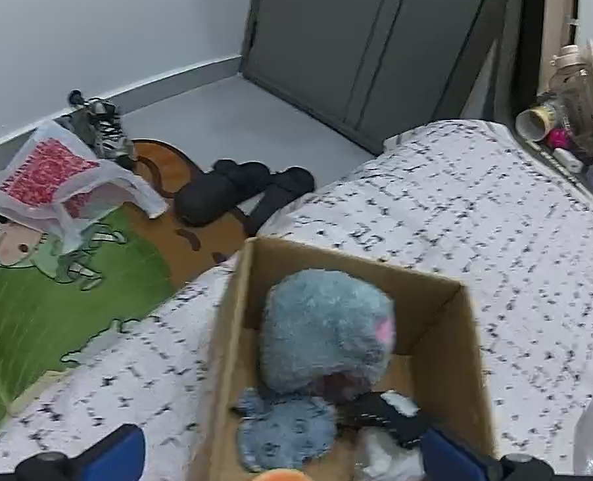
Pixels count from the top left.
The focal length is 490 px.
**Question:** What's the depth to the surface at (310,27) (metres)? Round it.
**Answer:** 1.42 metres

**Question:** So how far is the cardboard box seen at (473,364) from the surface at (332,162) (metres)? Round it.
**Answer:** 1.16 metres

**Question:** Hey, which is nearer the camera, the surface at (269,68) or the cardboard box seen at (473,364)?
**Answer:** the cardboard box seen at (473,364)

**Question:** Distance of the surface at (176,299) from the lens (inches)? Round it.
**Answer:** 15 inches

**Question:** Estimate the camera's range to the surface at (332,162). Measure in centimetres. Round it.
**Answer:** 140 centimetres

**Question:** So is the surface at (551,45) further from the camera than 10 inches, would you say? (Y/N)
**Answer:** Y

